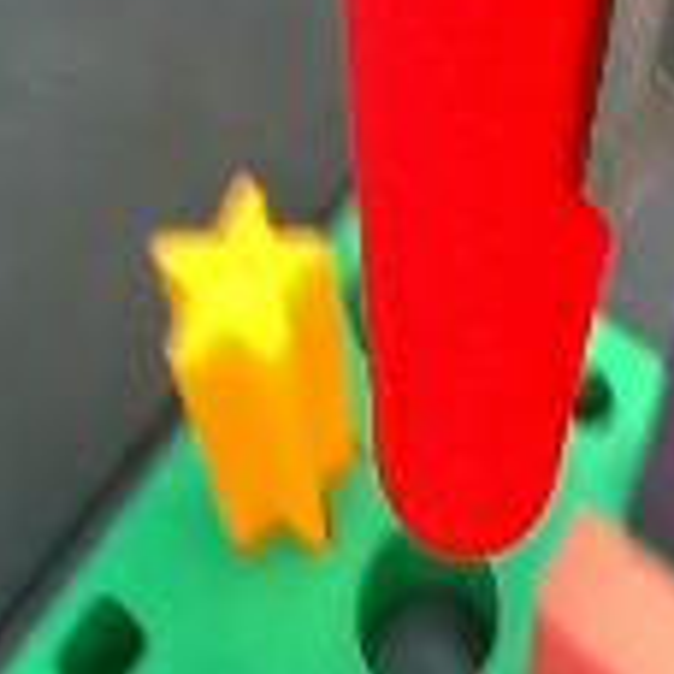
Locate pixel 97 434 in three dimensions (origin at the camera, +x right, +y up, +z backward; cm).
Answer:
(-10.4, -3.1, -42.4)

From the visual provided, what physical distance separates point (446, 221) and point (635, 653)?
121 millimetres

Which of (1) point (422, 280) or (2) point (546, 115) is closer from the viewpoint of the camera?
(2) point (546, 115)

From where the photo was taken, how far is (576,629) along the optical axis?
0.232 m

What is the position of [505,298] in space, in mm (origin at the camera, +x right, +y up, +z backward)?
(30, 5, -160)

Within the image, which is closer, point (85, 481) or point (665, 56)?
point (665, 56)

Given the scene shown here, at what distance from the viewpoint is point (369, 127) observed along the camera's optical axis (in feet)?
0.499

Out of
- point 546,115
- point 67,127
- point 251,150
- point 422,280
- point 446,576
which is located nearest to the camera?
point 546,115

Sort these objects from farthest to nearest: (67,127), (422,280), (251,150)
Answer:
(251,150)
(67,127)
(422,280)

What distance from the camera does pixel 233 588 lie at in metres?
0.356

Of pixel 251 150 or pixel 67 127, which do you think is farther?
pixel 251 150

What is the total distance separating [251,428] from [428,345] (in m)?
0.148

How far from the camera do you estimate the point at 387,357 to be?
7.69 inches

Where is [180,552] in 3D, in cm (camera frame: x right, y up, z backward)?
(-5.8, -6.0, -36.4)

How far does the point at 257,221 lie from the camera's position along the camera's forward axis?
0.970 feet

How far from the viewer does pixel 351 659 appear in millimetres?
340

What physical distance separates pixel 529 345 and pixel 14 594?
11.91 inches

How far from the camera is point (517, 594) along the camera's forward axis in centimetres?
34.2

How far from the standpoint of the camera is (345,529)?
1.181 feet

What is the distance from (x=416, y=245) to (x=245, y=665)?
0.215 m

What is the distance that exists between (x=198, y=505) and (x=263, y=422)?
2.74 inches

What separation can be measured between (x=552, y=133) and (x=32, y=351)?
31.8 cm

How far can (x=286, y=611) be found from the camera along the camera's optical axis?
35.0 cm
